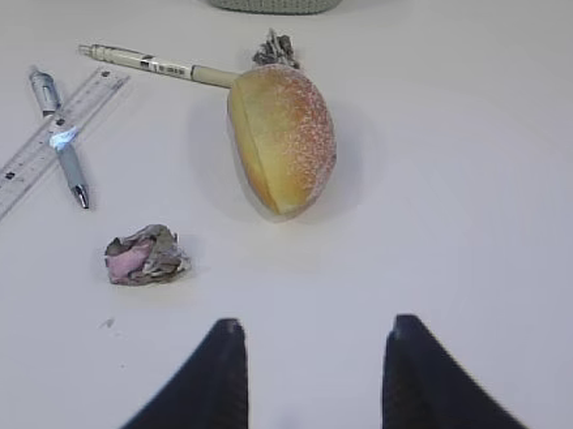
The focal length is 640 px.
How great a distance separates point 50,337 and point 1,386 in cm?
3.3

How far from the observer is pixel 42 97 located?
1.533 ft

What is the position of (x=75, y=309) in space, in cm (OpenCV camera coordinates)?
(-11.9, 5.4, 37.2)

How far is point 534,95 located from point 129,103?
0.983 feet

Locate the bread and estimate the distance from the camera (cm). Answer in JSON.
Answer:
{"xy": [279, 138], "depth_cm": 37.2}

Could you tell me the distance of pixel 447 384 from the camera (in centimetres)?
9.0

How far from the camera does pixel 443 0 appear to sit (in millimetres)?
546

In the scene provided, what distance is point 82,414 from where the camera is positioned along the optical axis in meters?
0.337

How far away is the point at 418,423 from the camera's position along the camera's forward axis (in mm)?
90

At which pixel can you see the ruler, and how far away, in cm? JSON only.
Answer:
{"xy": [35, 155], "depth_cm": 43.5}

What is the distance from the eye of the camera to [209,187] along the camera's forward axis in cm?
42.4

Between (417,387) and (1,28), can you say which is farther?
(1,28)

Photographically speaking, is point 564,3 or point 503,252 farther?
point 564,3

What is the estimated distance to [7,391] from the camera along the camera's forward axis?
34.5 cm

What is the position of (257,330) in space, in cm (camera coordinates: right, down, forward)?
(-1.6, 6.5, 36.2)

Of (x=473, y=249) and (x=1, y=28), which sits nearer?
(x=473, y=249)

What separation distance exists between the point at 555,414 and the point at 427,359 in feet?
0.894

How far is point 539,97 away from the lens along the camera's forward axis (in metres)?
0.470

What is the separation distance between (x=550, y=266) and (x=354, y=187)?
0.429 ft
